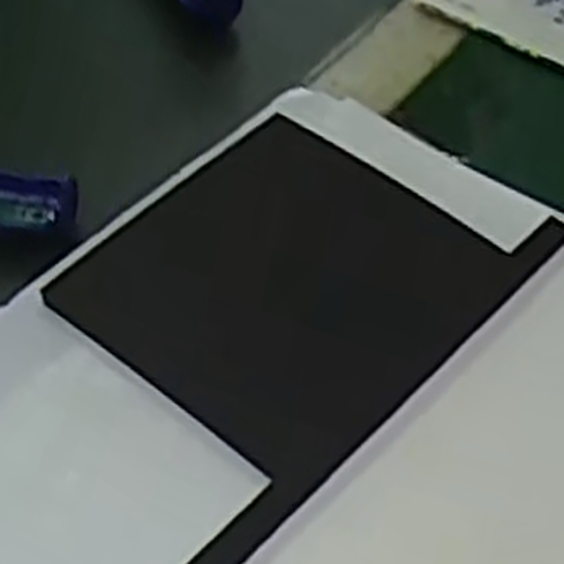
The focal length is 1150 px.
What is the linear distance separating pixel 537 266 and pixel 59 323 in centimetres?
18.9

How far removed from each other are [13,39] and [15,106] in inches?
1.37

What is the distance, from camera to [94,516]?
381 mm

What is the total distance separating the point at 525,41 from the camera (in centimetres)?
55.9

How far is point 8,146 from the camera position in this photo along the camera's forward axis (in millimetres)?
625

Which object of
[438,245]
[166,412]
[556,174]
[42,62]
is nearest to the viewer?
[166,412]

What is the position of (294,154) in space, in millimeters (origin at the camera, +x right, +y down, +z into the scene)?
(5, -54, 492)

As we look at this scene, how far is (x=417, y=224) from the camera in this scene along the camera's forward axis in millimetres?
470

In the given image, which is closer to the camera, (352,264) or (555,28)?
(352,264)

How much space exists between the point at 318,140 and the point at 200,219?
61 millimetres

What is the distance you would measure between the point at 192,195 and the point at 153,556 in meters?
0.171

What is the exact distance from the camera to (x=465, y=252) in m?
0.460

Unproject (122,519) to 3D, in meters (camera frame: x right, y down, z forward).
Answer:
(-0.054, 0.080, 0.380)

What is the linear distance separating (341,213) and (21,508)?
0.184 metres

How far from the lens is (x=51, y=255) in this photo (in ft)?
1.552

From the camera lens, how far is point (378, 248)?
1.569 feet

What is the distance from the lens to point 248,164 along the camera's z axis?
49.0 centimetres

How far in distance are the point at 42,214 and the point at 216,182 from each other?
74 mm

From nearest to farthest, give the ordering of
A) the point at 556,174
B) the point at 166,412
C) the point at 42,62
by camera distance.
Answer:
the point at 166,412 < the point at 556,174 < the point at 42,62

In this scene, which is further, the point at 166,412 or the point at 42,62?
the point at 42,62

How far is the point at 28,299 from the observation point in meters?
0.438

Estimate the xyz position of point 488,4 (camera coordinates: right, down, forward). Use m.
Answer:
(0.102, -0.137, 0.575)
